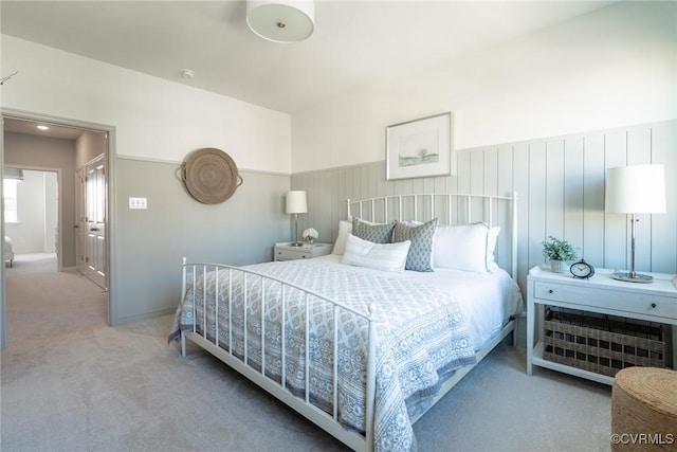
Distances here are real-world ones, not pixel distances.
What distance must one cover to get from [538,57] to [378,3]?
4.56 ft

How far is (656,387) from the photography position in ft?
3.56

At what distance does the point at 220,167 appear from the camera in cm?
387

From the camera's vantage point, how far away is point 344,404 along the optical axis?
131cm

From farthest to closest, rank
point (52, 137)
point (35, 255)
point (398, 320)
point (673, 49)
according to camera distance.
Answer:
1. point (35, 255)
2. point (52, 137)
3. point (673, 49)
4. point (398, 320)

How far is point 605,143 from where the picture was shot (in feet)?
7.48

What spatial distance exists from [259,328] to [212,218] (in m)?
2.44

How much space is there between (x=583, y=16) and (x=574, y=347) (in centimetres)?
239

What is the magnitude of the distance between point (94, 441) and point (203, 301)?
0.93m

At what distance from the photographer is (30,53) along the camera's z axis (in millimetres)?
2713

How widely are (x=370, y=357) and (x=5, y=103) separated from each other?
3.54m

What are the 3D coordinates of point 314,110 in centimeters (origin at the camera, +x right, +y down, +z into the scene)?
(-33, -159, 433)

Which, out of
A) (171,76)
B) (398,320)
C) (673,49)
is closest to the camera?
(398,320)

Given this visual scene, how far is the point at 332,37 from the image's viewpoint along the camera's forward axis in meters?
2.64

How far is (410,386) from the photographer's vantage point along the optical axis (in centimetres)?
135

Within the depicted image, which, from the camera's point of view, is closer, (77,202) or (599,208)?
(599,208)

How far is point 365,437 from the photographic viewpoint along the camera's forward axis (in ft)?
4.12

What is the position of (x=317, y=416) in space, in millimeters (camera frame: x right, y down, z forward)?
(-95, 872, 1440)

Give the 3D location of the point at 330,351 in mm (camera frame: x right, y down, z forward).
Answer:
(-35, 562, 1403)

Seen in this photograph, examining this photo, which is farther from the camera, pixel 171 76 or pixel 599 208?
pixel 171 76

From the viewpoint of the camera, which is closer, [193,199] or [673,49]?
[673,49]

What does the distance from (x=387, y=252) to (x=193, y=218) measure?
245 centimetres

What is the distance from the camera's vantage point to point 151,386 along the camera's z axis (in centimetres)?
203
